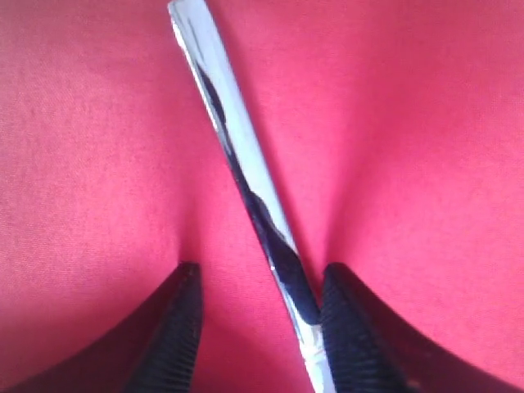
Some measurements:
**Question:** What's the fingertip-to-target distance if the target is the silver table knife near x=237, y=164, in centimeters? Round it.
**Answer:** Roughly 4 centimeters.

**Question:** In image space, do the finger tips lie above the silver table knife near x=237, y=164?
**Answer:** No.

